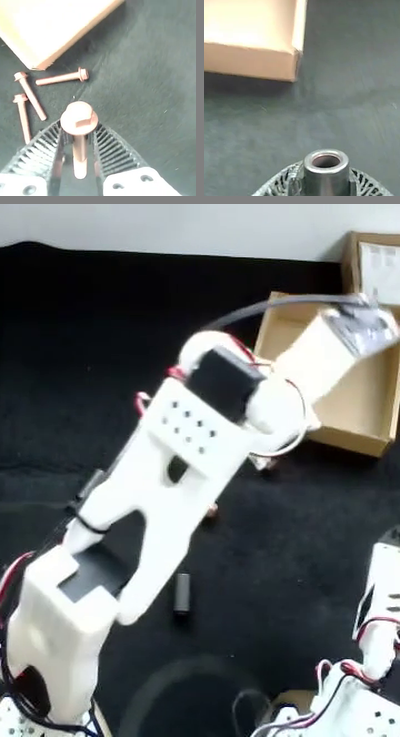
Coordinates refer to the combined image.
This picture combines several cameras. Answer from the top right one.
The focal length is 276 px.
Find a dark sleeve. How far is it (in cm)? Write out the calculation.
Pixel: (325, 194)
Opposite edges: (305, 195), (350, 194)
Size in the image = √((350 − 305)² + (195 − 194)²) = 45 px
True size ≈ 1.9 cm
Depth = focal length × true size / size in the image = 276 × 1.9 / 45 = 11.7 cm
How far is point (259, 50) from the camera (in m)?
0.213
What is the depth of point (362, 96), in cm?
25.8
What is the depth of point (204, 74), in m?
0.236
